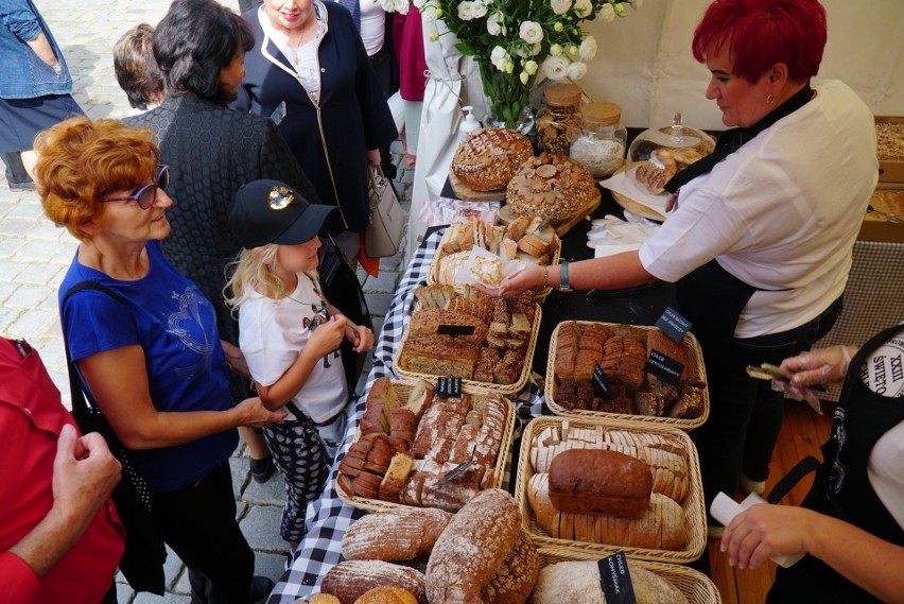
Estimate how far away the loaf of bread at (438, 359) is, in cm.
238.5
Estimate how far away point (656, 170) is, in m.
3.24
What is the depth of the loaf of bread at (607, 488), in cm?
178.6
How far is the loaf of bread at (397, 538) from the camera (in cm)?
174.6
